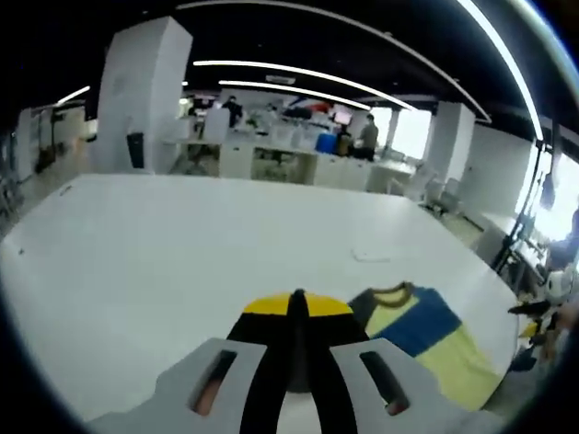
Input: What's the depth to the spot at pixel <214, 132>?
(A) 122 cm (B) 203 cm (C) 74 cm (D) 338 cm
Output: B
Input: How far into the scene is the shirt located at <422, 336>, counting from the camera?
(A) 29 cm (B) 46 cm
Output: A
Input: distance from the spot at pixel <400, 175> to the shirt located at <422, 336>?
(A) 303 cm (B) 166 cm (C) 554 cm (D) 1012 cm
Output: A
